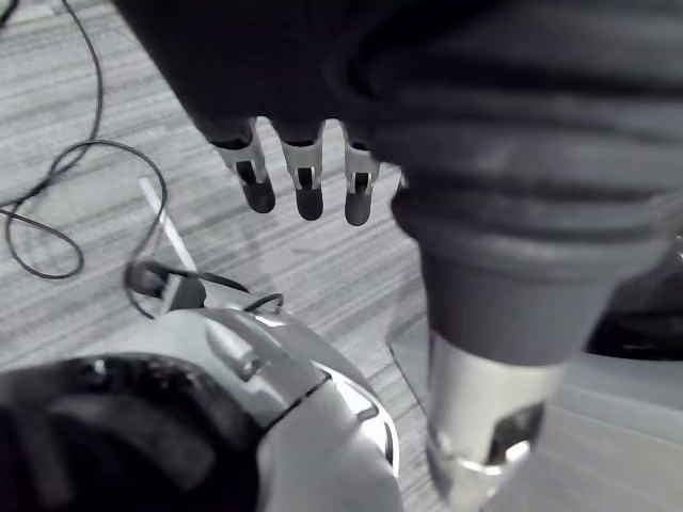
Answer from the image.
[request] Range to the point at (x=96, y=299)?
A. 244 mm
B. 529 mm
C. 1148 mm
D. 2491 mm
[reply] B
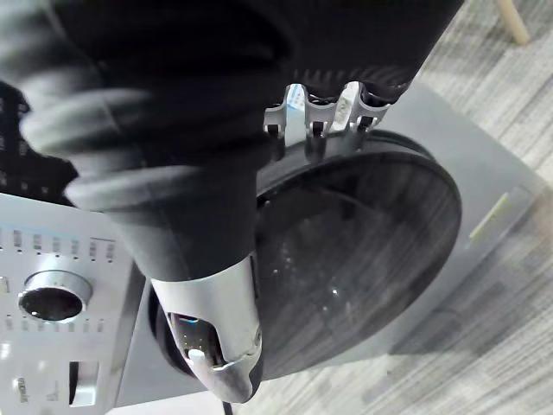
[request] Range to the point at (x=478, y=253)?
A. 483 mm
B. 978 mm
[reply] A
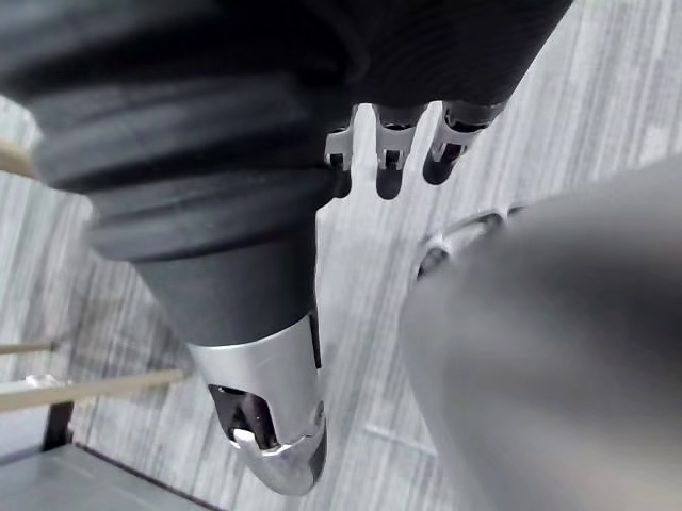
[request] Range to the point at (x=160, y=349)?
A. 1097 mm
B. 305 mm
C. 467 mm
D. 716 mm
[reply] D
